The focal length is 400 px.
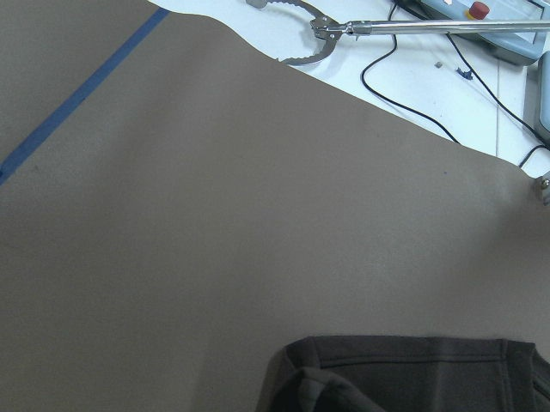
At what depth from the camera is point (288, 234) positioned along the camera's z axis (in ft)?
0.878

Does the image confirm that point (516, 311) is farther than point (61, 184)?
Yes

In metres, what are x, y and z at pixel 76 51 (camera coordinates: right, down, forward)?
(-0.150, -0.118, 0.301)

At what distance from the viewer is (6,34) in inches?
11.49

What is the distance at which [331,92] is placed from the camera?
0.351 meters

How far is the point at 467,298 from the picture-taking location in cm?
27.8

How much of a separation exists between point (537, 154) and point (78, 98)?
57.4cm

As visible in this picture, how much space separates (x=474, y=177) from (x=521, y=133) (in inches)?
12.00

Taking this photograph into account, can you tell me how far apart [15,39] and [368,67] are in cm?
42.6

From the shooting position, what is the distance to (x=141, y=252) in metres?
0.236

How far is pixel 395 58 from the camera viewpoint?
59.0cm

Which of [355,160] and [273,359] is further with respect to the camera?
[355,160]

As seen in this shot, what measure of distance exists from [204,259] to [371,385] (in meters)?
0.122

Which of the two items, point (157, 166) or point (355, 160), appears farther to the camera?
point (355, 160)

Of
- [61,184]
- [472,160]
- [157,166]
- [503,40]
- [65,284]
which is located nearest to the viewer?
[65,284]

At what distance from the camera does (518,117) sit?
1.942 ft

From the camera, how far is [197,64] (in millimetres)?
325

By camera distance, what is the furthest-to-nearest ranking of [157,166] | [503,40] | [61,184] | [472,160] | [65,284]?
[503,40] → [472,160] → [157,166] → [61,184] → [65,284]

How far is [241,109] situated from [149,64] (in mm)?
80

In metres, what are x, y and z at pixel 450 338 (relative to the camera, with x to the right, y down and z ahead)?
(0.114, 0.085, 0.259)

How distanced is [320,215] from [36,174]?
0.183m

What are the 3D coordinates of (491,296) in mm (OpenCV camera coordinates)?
(154, 63, 284)

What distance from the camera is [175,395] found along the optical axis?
0.203 metres
